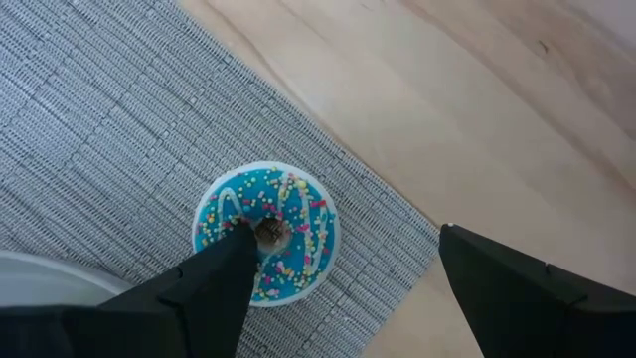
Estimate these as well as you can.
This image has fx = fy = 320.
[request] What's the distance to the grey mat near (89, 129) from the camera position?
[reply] 0.120 m
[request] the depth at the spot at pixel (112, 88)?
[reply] 0.121 m
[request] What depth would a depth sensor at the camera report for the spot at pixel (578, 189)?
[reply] 0.133 m
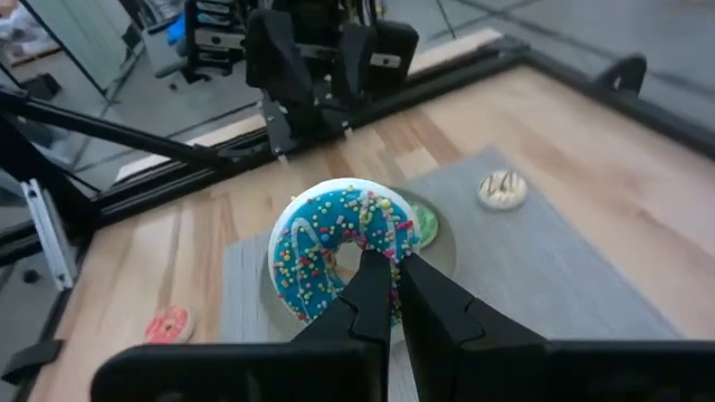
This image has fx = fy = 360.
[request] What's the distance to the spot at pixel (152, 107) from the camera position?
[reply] 3.005 m
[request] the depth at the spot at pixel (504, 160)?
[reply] 0.436 m
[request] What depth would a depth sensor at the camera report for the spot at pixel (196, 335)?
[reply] 0.362 m
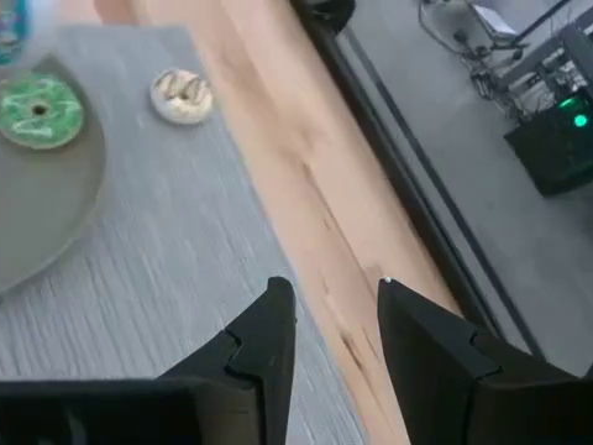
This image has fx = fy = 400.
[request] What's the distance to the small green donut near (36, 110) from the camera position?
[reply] 0.252 m
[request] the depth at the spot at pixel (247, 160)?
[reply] 0.350 m
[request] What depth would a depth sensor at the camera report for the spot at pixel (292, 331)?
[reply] 0.088 m
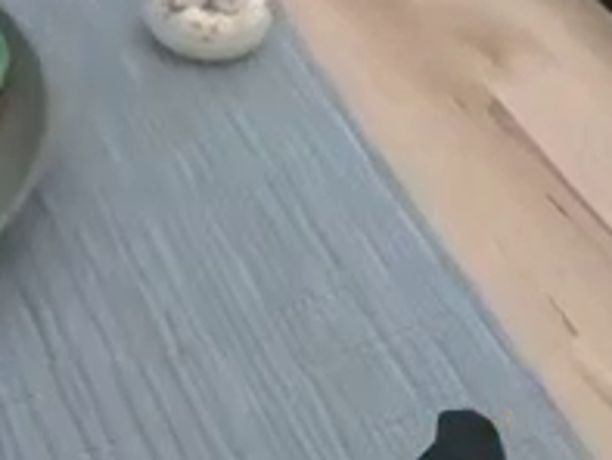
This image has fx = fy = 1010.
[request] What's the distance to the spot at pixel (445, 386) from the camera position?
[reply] 0.333 m
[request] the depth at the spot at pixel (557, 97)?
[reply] 0.442 m
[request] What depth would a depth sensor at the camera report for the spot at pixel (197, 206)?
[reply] 0.376 m
